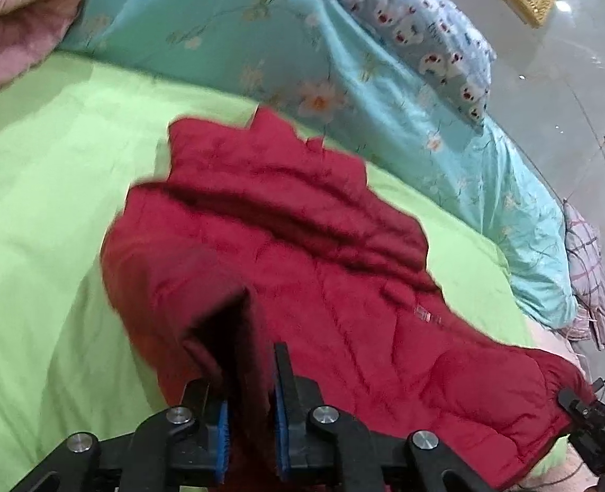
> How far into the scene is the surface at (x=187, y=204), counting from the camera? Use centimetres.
Around 36.1 centimetres.
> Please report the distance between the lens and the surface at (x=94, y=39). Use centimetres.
Around 46.2 centimetres.
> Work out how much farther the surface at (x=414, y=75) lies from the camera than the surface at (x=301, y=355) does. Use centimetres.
Around 37.6 centimetres.
